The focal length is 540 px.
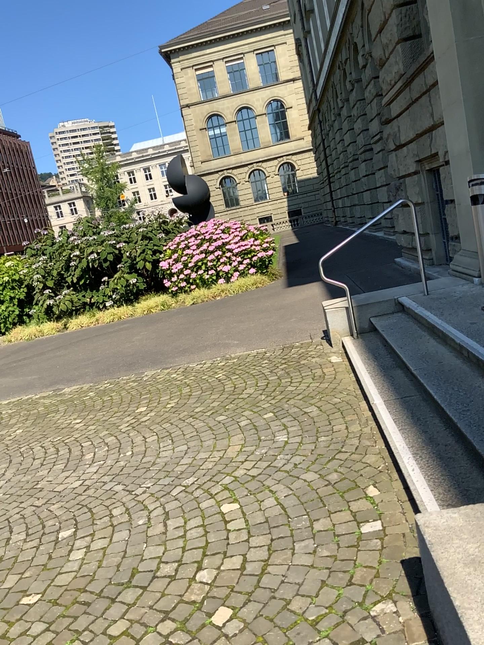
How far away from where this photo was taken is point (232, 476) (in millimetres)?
3350

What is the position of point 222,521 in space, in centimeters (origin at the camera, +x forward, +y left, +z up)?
(285, 10, -109)

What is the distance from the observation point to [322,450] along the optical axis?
342 centimetres

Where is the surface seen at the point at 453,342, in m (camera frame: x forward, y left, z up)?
(4.00, -1.58, -0.20)

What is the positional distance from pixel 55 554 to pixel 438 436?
219 centimetres

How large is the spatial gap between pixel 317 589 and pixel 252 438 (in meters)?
1.73

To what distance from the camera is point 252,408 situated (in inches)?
176

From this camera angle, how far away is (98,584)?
8.27 ft

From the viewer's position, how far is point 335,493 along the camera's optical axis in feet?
9.43

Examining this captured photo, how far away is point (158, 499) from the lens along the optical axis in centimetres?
322

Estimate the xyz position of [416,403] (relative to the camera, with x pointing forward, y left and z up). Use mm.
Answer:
(3570, -1163, -583)

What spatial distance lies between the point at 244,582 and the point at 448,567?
3.49 ft

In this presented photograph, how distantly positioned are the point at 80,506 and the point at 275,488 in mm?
1209

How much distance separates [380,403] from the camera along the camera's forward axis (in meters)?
3.81

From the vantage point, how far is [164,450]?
392cm

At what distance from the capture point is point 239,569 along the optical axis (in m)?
2.41
